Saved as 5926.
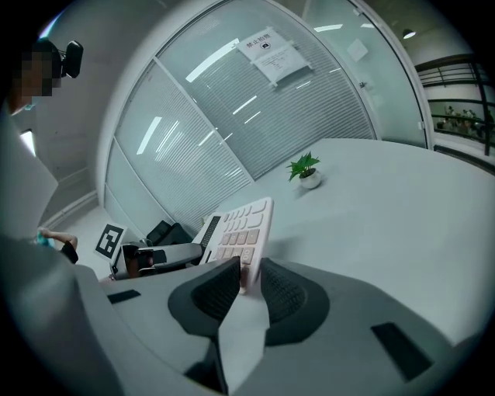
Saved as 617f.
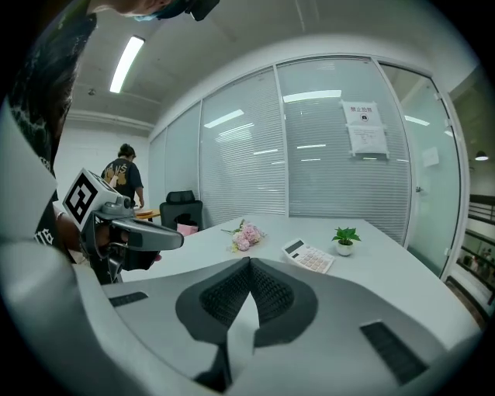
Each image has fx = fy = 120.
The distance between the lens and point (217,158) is 1345mm.
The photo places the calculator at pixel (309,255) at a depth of 328mm.
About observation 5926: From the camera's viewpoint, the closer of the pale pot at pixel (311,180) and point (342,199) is point (342,199).
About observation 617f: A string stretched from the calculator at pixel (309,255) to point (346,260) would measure 136mm.
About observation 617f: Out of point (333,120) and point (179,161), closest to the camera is point (333,120).
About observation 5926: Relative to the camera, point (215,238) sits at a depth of 182mm.
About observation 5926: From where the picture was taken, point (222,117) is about 800mm away.
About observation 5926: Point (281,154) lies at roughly 853mm from the camera.
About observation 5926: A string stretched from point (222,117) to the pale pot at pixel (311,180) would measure 847mm.
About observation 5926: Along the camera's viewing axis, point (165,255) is 140mm out.
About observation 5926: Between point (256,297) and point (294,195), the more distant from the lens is point (294,195).
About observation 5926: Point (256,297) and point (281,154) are 888mm apart.
